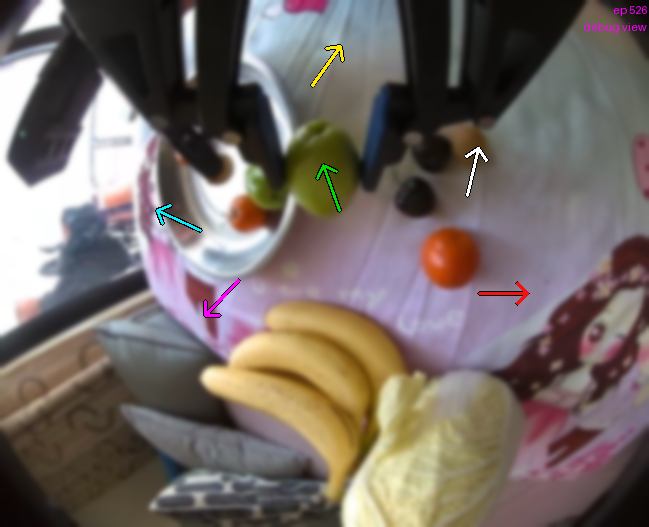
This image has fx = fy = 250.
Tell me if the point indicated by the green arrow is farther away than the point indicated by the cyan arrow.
No

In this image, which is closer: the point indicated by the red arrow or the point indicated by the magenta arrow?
point indicated by the red arrow

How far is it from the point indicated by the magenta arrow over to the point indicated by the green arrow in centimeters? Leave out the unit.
34.4

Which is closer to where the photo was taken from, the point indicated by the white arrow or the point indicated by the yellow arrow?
point indicated by the white arrow

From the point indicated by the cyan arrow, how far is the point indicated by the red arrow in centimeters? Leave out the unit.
46.8

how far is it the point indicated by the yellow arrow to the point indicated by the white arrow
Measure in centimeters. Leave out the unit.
12.8

